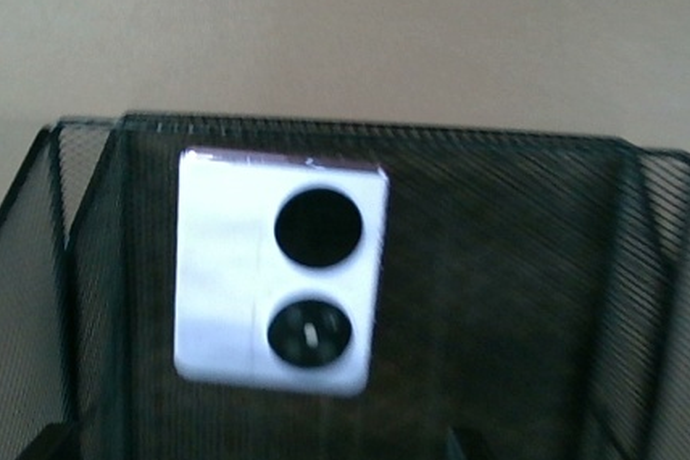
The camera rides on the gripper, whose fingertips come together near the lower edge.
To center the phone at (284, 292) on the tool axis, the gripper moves 0.2 cm to the right and 2.3 cm up.
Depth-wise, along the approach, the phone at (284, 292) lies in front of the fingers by 7.2 cm.
